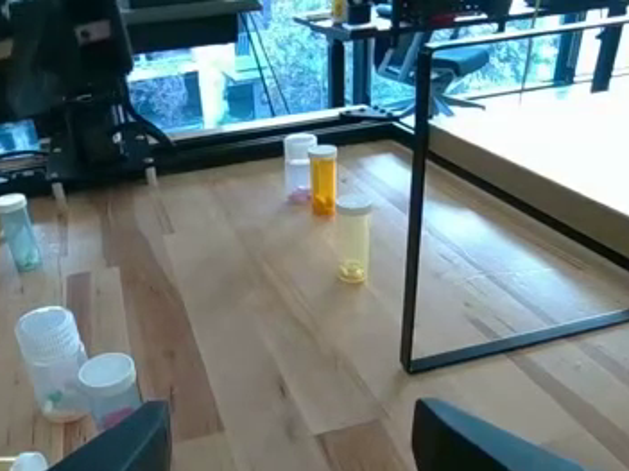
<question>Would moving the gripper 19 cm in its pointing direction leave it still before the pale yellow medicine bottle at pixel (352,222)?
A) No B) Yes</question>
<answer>B) Yes</answer>
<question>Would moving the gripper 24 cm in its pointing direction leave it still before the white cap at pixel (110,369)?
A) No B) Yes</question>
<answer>A) No</answer>
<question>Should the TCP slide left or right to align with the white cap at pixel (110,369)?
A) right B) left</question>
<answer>B) left</answer>
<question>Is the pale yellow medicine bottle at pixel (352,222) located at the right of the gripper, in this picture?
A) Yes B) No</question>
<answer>A) Yes</answer>
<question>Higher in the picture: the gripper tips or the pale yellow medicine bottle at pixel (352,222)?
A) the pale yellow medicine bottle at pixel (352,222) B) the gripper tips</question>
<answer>A) the pale yellow medicine bottle at pixel (352,222)</answer>
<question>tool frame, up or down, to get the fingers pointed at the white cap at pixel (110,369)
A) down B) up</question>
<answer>A) down</answer>
